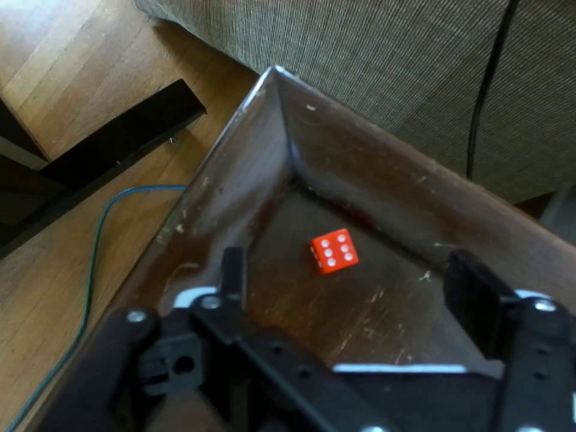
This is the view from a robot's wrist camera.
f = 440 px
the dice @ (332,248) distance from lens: 0.18 m.
